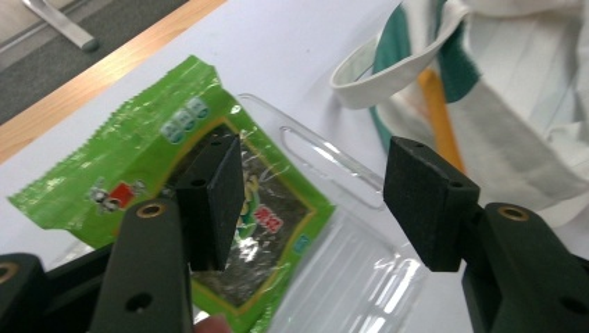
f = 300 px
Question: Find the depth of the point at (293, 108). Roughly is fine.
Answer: ~295 millimetres

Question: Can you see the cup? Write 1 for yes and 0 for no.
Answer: 0

